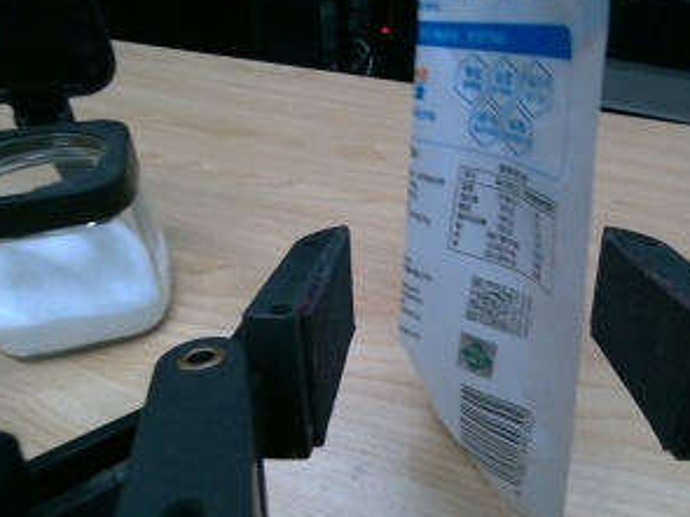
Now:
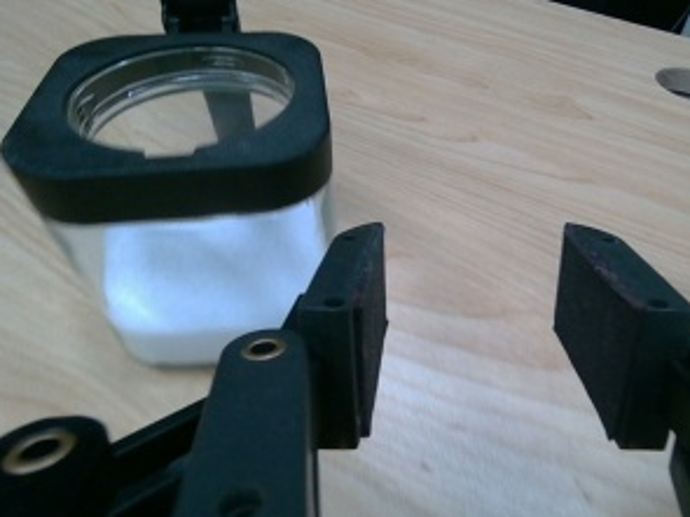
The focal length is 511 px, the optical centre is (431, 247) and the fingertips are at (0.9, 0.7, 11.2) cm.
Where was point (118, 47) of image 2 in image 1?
out of view
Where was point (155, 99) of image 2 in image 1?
[12, 172]
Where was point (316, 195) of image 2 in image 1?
[123, 211]
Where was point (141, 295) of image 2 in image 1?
[6, 299]
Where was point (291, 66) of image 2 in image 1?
[105, 138]
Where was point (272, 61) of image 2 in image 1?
[93, 137]
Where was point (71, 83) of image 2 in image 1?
out of view
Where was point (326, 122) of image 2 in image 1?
[124, 165]
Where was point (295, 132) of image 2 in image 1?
[103, 173]
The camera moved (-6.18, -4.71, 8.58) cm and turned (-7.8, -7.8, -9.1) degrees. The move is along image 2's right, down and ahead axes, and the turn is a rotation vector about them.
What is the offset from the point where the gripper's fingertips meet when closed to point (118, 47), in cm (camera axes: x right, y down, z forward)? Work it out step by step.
Match in image 1: out of view, so can't triangulate
Depth ≈ 14.9 cm
Right of the camera ≈ -9.3 cm
Down from the camera ≈ -5.9 cm
From the fingertips = (right, down, depth) − fingertips = (-9.3, -5.9, 14.9) − (0.9, 0.7, 11.2) = (-10.2, -6.6, 3.7) cm
Would closing now pinch that exact spot? no
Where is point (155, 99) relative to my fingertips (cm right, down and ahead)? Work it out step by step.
Match in image 1: (12, 172)
Lens distortion: small
With the camera's turn undone = (12, 172) rotated by (7.8, 7.8, 9.1) degrees = (125, 53)
Shift in y = 53 − 99 = -46 px
Pixels from centre = 53 − 247 = -194 px
Depth = (focal length × move down − pixels from centre × move ahead) / shift = (511 × (-4.71) − (-194) × 8.58) / (-46) = (-2406.81 − (-1664.52)) / (-46) = -742.29 / (-46) = 16.1 cm
Right of the camera = (x − centre x) × depth / focal length = (155 − 431) × 16.1 / 511 = -8.7 cm
Down from the camera = (y − centre y) × depth / focal length = (99 − 247) × 16.1 / 511 = -4.7 cm
From the fingertips = (right, down, depth) − fingertips = (-8.7, -4.7, 16.1) − (0.9, 0.7, 11.2) = (-9.6, -5.4, 4.9) cm
Would closing now pinch that exact spot? no
